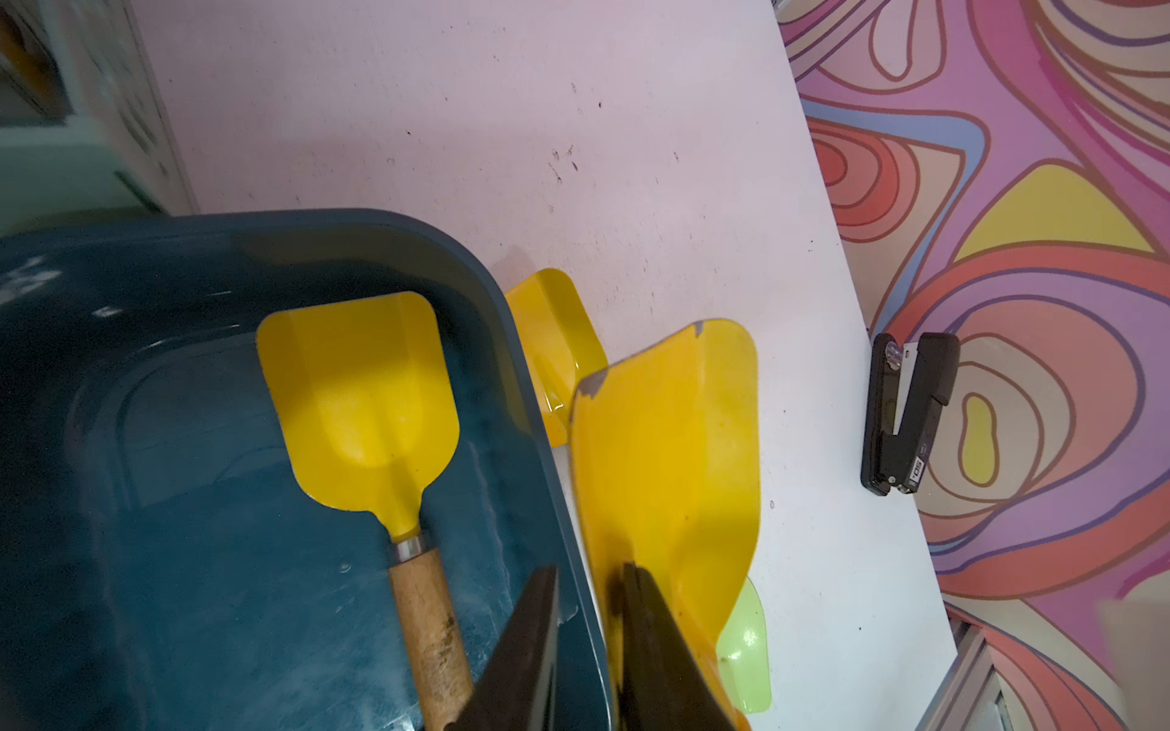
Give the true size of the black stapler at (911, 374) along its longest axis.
14 centimeters
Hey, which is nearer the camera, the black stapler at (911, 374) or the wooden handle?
the wooden handle
